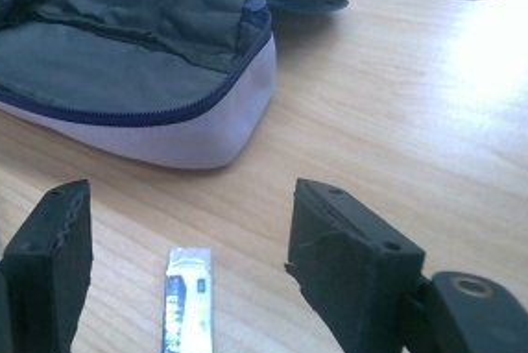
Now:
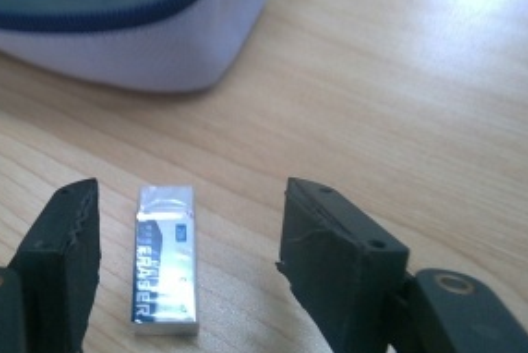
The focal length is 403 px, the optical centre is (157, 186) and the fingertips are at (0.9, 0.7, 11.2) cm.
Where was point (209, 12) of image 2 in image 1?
[225, 108]
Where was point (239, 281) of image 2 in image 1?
[247, 326]
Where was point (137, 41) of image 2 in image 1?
[169, 132]
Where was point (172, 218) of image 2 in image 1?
[194, 273]
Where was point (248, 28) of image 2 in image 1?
[258, 117]
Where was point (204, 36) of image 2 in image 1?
[221, 127]
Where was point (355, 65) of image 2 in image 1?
[348, 148]
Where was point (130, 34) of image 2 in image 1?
[164, 128]
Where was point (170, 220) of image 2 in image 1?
[193, 275]
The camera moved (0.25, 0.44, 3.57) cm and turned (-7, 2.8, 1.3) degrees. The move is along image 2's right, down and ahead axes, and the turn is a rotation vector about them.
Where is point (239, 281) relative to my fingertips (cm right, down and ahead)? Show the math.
In image 1: (247, 326)
Lens distortion: small
Without the rotation = (247, 326) rotated by (7, -2.8, -1.3) degrees = (226, 270)
Shift in x = 226 - 239 = -13 px
Pixels from centre = 226 - 157 = 69 px
Depth = (focal length * move right - pixels from centre * move ahead) / shift = (403 * 0.25 - 69 * 3.57) / (-13) = (100.75 - 246.33) / (-13) = -145.58 / (-13) = 11.2 cm
Right of the camera = (x - centre x) * depth / focal length = (239 - 157) * 11.2 / 403 = 2.3 cm
Down from the camera = (y - centre y) * depth / focal length = (281 - 186) * 11.2 / 403 = 2.6 cm
From the fingertips = (right, down, depth) - fingertips = (2.3, 2.6, 11.2) - (0.9, 0.7, 11.2) = (1.4, 1.9, 0.0) cm
Between the fingers? no
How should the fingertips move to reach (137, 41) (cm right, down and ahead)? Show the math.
In image 1: (169, 132)
Lens distortion: small
Without the rotation = (169, 132) rotated by (7, -2.8, -1.3) degrees = (148, 81)
Shift in y = 81 - 41 = 40 px
Pixels from centre = 81 - 186 = -105 px
Depth = (focal length * move down - pixels from centre * move ahead) / shift = (403 * 0.44 - (-105) * 3.57) / 40 = (177.32 - (-374.85)) / 40 = 552.17 / 40 = 13.8 cm
Right of the camera = (x - centre x) * depth / focal length = (137 - 157) * 13.8 / 403 = -0.7 cm
Down from the camera = (y - centre y) * depth / focal length = (41 - 186) * 13.8 / 403 = -5.0 cm
From the fingertips = (right, down, depth) - fingertips = (-0.7, -5.0, 13.8) - (0.9, 0.7, 11.2) = (-1.6, -5.7, 2.6) cm
Between the fingers? no
